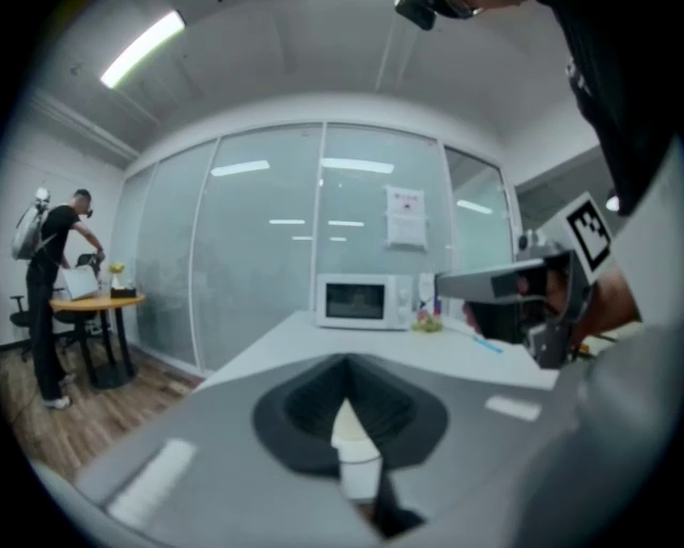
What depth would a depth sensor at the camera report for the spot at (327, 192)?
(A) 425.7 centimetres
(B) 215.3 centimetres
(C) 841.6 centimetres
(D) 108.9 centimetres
(D) 108.9 centimetres
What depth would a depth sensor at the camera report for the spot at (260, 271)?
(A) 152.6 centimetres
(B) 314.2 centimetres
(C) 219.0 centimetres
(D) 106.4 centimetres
(D) 106.4 centimetres
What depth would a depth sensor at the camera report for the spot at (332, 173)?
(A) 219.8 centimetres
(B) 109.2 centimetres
(B) 109.2 centimetres
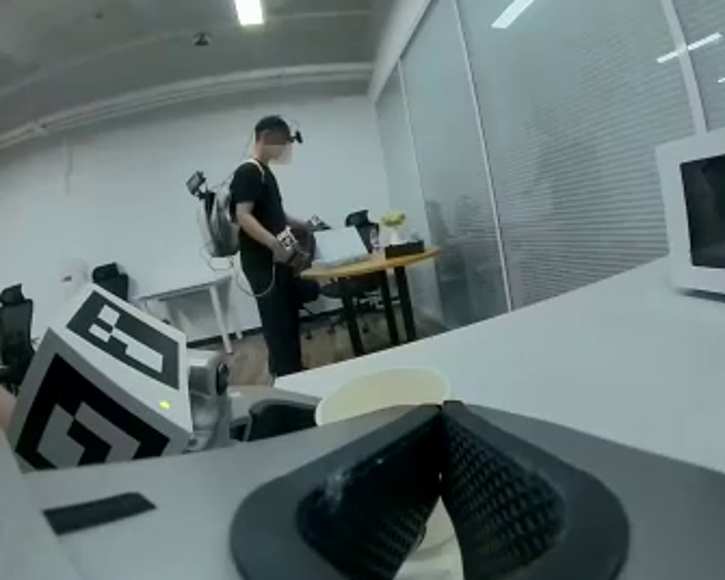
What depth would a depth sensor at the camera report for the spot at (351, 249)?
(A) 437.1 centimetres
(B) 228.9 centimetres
(B) 228.9 centimetres
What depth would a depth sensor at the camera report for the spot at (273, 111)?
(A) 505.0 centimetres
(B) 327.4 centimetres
(B) 327.4 centimetres
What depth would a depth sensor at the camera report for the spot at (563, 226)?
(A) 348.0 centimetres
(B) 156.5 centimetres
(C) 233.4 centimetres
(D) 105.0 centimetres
(D) 105.0 centimetres
